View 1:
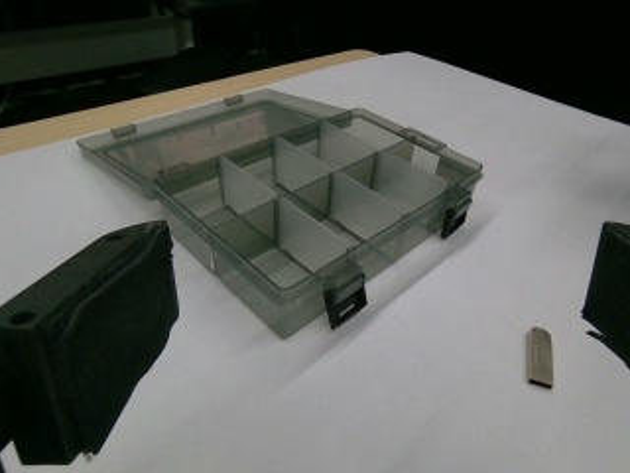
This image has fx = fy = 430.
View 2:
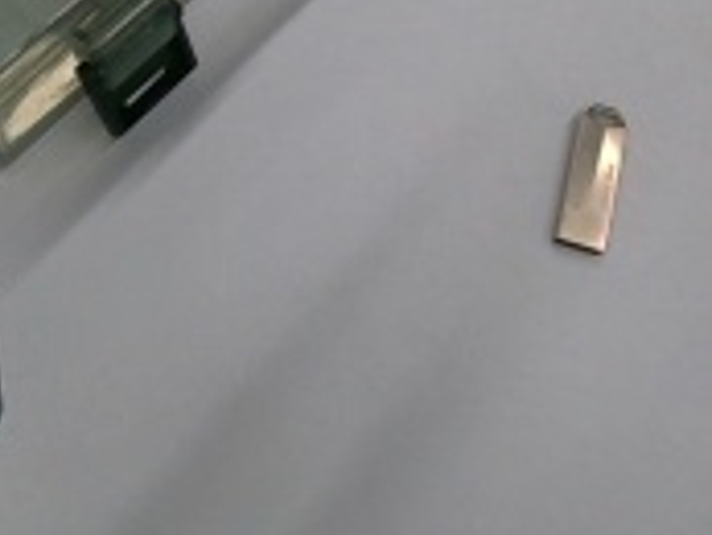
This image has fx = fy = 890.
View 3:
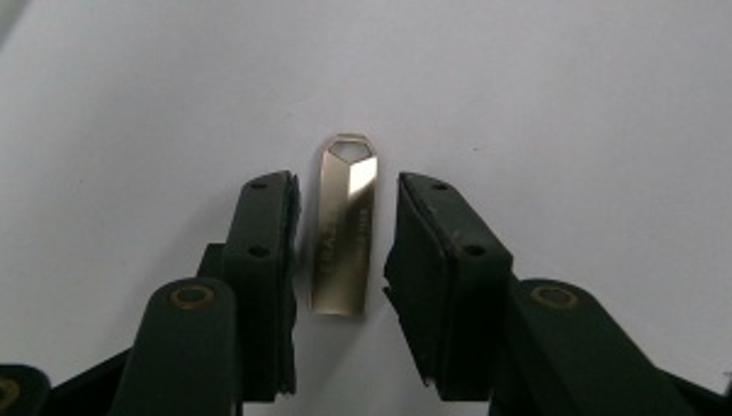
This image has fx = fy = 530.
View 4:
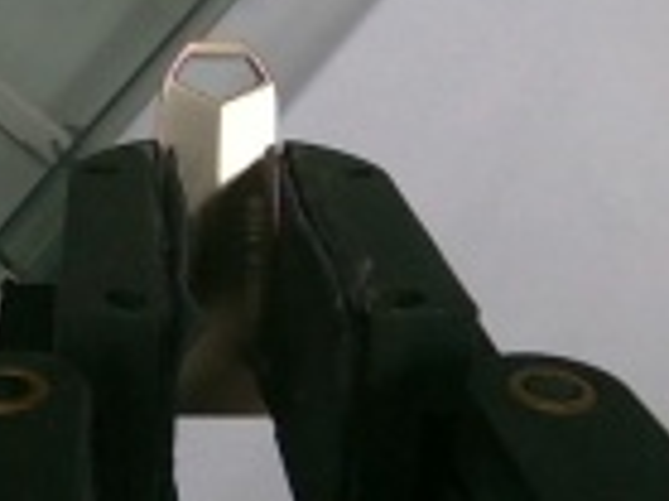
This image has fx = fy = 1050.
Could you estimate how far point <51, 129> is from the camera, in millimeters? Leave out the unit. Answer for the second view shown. 206
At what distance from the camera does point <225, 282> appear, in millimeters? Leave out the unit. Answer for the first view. 259
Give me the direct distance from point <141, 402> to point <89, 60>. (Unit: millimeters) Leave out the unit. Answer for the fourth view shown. 129
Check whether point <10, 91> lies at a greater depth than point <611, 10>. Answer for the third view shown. no
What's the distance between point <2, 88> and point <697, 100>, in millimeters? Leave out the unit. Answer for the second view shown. 173
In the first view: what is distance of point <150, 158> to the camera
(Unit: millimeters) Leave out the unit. 366
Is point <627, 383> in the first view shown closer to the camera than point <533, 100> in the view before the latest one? no
